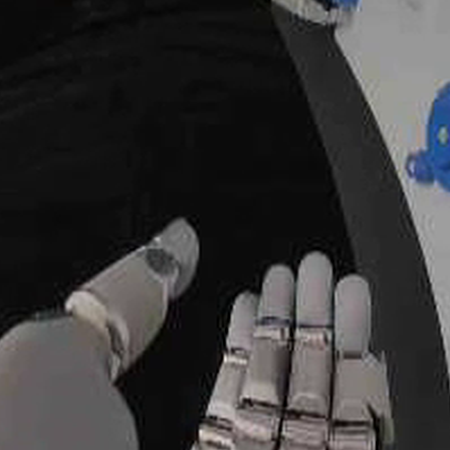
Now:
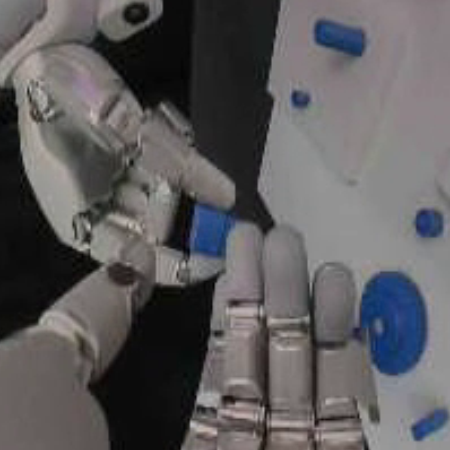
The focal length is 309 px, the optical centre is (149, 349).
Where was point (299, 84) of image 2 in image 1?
out of view
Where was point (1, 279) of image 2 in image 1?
[78, 142]
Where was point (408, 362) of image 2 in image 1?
out of view
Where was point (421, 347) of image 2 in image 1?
out of view
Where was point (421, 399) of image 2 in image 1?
out of view
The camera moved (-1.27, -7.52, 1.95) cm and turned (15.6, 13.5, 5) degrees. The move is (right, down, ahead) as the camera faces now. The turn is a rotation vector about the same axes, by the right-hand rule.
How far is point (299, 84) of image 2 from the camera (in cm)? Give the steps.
Same point in image 1: out of view, so can't triangulate
Depth ≈ 22.1 cm
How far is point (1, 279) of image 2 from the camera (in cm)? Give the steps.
Same point in image 1: (78, 142)
Lens distortion: too large to triangulate
Depth ≈ 91.5 cm
